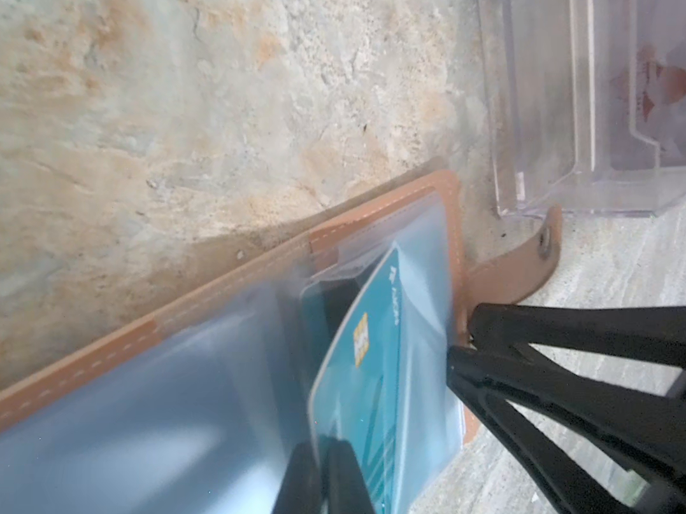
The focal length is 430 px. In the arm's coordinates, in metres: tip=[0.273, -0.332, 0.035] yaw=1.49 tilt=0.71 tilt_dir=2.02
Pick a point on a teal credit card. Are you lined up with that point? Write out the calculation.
Teal credit card: at (355, 394)
Spot straight below the gripper: (278, 414)
Offset right in the picture ≈ 0.015 m
Offset up in the picture ≈ 0.006 m
Picture right, in the arm's axes = (cos(yaw), sin(yaw)) = (cos(1.49), sin(1.49)) = (0.081, 0.997)
Picture up, in the arm's axes = (-sin(yaw), cos(yaw)) = (-0.997, 0.081)
Move = offset right × picture right + offset up × picture up = 0.015 × (0.081, 0.997) + 0.006 × (-0.997, 0.081) = (-0.005, 0.015) m
Goal = tip + move = (0.273, -0.332) + (-0.005, 0.015) = (0.268, -0.317) m
Length of the move = √((-0.005)² + 0.015²) = 0.016 m
Lined up (within 0.02 m)? 0.016 < 0.02, so yes
